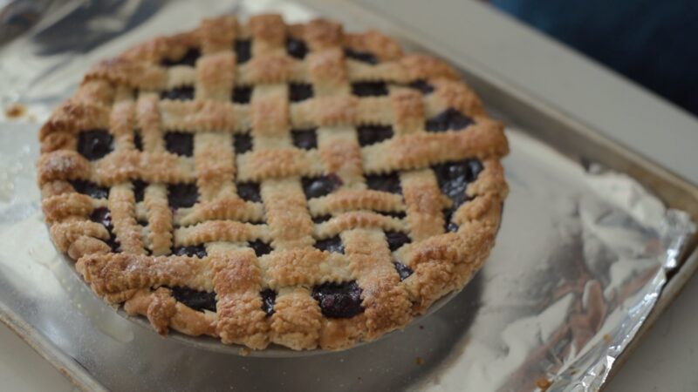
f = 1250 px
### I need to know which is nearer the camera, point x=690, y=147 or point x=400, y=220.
point x=400, y=220

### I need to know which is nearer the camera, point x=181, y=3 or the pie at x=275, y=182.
pie at x=275, y=182

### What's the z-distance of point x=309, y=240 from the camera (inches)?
25.3

